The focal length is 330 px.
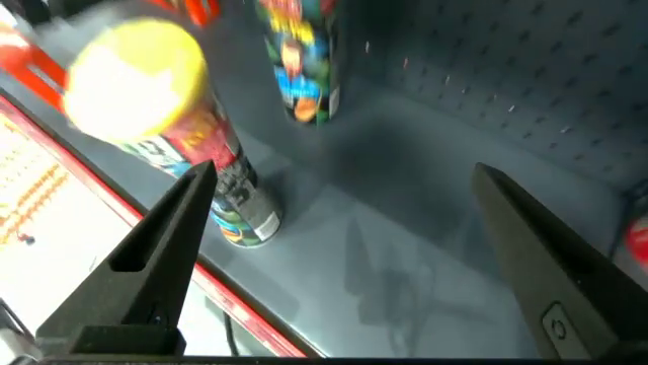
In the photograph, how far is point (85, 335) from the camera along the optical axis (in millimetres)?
61

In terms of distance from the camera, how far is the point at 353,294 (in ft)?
1.030

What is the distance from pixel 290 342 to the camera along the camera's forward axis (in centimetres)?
30.0

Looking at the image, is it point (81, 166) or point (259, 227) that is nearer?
point (259, 227)

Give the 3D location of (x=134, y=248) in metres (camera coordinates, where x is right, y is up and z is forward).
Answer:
(-0.048, -0.017, 0.084)

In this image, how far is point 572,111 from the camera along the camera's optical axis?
0.308 meters

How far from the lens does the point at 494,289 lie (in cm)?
30.4

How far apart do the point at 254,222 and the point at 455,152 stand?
0.784 feet

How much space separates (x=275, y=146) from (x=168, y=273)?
1.085ft

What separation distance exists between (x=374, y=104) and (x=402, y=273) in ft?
0.704

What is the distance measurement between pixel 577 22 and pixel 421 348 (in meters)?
0.290

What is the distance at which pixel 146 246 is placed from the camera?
0.286 feet

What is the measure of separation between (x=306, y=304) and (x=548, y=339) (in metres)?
0.253

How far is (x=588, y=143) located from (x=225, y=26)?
1.664 feet

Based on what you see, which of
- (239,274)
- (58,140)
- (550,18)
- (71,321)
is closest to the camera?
(71,321)

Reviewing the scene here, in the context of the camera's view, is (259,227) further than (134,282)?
Yes

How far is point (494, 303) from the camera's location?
0.298 m

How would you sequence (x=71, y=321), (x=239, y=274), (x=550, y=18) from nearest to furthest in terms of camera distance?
(x=71, y=321), (x=550, y=18), (x=239, y=274)

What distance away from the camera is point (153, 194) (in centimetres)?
38.7

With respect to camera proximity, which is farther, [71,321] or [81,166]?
[81,166]

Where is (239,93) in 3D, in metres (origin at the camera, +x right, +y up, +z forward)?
(-0.114, 0.123, 0.456)

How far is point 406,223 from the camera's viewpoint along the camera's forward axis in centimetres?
34.4

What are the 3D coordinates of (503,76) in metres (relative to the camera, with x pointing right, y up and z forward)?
(0.177, 0.104, 0.322)
